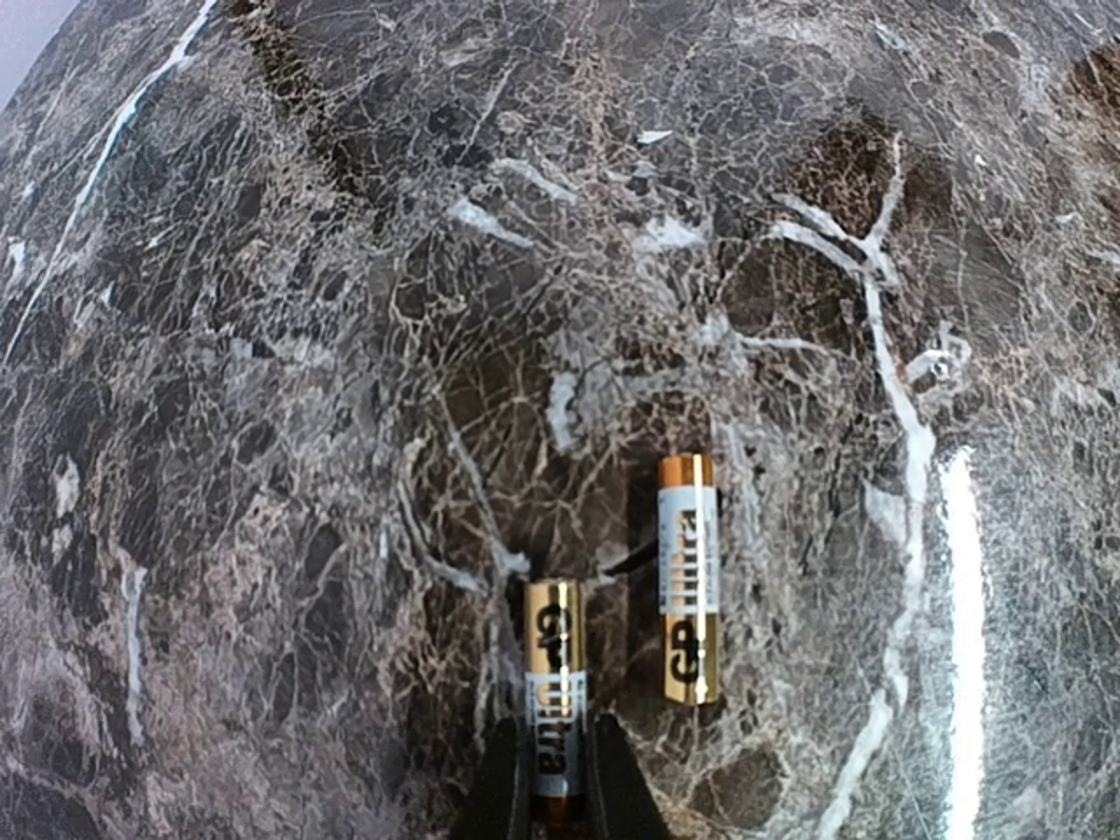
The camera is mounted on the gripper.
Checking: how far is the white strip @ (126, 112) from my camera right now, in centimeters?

17.0 cm

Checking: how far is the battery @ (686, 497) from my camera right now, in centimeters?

10.0 cm

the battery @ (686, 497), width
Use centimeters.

1.0 cm

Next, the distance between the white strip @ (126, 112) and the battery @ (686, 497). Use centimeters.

23.8 cm

